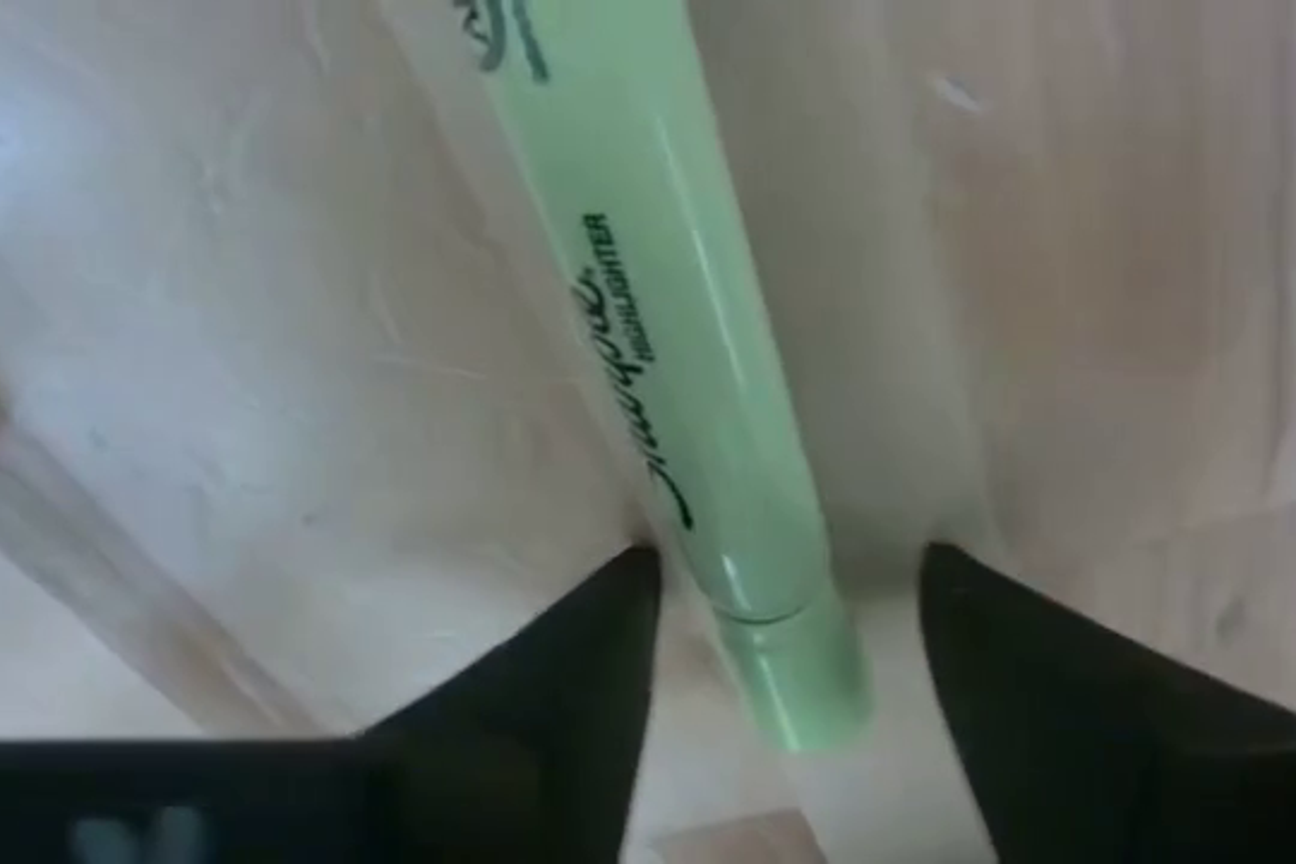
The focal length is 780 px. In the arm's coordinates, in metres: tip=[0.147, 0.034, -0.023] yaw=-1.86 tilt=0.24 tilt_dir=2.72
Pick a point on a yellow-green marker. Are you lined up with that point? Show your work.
Yellow-green marker: at (716, 457)
Where the gripper would land: (788, 567)
Gap right in the image ≈ -0.010 m
Gap up in the image ≈ 0.033 m
Image right, in the arm's axes = (cos(yaw), sin(yaw)) = (cos(-1.86), sin(-1.86)) = (-0.285, -0.958)
Image up, in the arm's axes = (-sin(yaw), cos(yaw)) = (0.958, -0.285)
Move = gap right * image right + gap up * image up = -0.010 * (-0.285, -0.958) + 0.033 * (0.958, -0.285) = (0.034, 0.000) m
New position = tip + move = (0.147, 0.034) + (0.034, 0.000) = (0.181, 0.034) m
Distance to move = sqrt(0.034^2 + 0.000^2) = 0.034 m
Lined up (within 0.02 m)? 0.034 >= 0.02, so no
